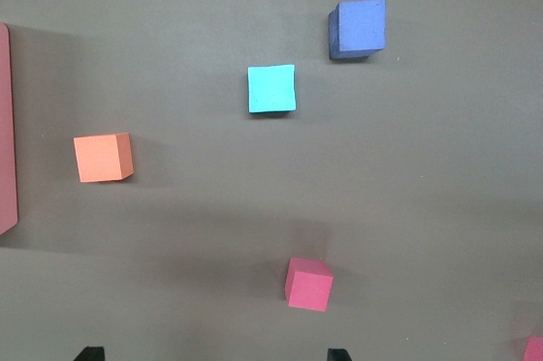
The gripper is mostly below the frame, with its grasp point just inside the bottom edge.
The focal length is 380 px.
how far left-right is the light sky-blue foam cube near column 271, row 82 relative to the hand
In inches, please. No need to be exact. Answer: 2in right
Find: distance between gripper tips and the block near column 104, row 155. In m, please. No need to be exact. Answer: about 0.42m
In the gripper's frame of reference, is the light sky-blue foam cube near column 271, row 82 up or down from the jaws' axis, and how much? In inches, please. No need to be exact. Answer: 8in up
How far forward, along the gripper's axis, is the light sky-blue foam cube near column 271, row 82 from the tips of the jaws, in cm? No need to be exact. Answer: about 35cm
